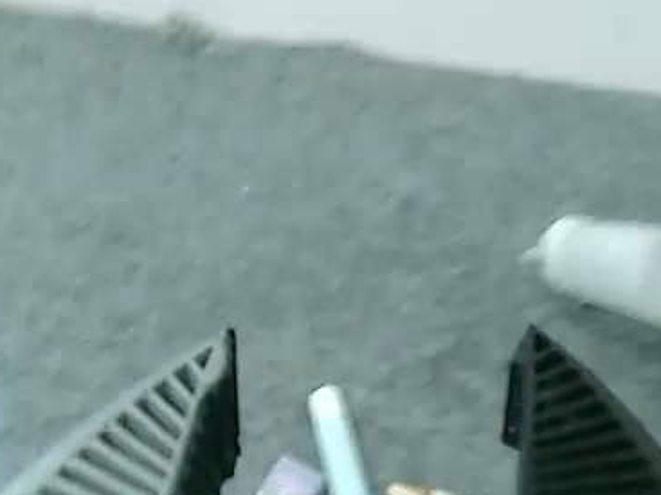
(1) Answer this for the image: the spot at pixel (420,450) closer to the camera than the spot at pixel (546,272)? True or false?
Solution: true
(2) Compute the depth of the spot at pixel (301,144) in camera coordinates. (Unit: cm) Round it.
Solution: 36 cm
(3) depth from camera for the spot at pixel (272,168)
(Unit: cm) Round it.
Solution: 35 cm
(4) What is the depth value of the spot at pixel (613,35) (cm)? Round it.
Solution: 43 cm
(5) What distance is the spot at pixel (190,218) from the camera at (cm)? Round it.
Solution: 33 cm
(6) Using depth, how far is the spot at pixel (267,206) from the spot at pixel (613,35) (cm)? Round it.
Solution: 23 cm
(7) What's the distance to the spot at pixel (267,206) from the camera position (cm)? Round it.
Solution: 33 cm
